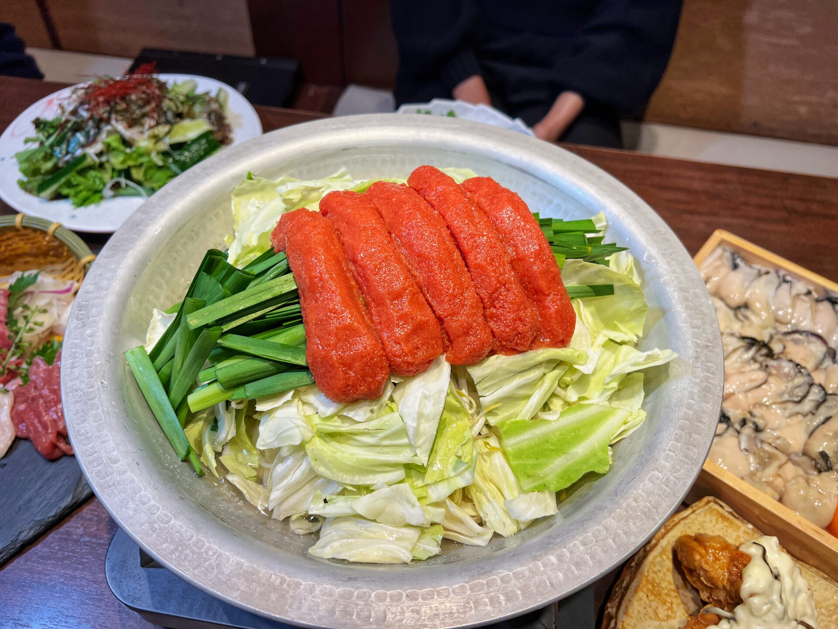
distance camera to the fried chicken piece near [712, 568] = 11.5 inches
